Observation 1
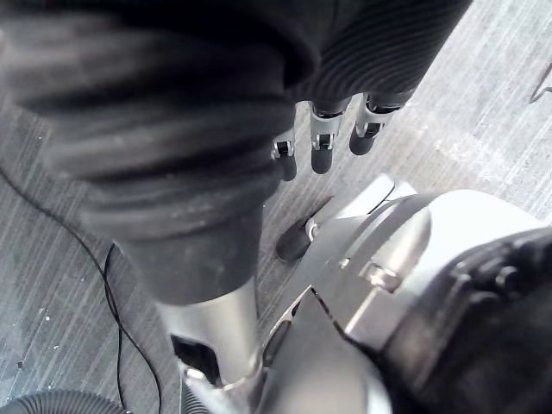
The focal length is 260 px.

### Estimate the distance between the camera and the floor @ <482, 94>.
0.537 m.

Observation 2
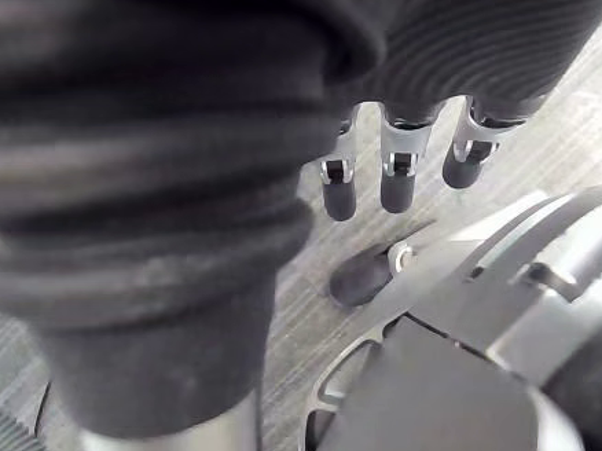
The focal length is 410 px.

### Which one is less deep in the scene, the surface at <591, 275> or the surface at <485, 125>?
The surface at <591, 275>.

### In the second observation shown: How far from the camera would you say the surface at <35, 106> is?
0.048 m.

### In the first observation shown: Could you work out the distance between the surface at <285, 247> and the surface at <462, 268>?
0.499 m.

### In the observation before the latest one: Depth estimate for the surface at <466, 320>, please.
0.079 m.

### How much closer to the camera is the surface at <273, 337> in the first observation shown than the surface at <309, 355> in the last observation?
0.492 m.

